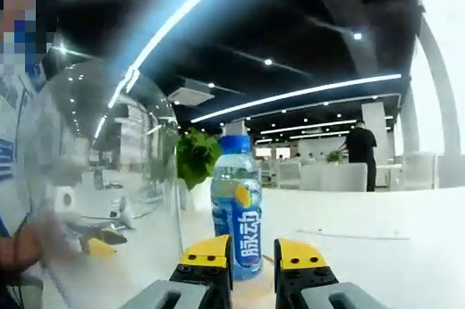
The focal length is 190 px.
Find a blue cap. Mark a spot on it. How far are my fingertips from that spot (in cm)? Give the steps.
Where the fingertips would meet: at (270, 223), depth ≈ 12.8 cm
Blue cap: at (233, 145), depth ≈ 24.8 cm
Forward = object depth - fingertip depth = 24.8 - 12.8 = 12.0 cm
Right of the fingertips ≈ -3.8 cm
Down from the fingertips ≈ -5.7 cm
Distance = √(forward² + right² + down²) = √(12.0² + (-3.8)² + (-5.7)²) = 13.8 cm
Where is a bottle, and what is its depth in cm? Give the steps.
Position in the image: (235, 186)
Opposite edges: (212, 208), (260, 206)
Apparent span = √((260 - 212)² + (208 - 206)²) = 48 px
Real span ≈ 6.2 cm
Distance = focal length × real span / apparent span = 190 × 6.2 / 48 = 24.5 cm
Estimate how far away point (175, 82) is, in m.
3.749
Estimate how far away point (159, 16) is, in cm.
186.6
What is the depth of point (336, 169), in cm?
108.4
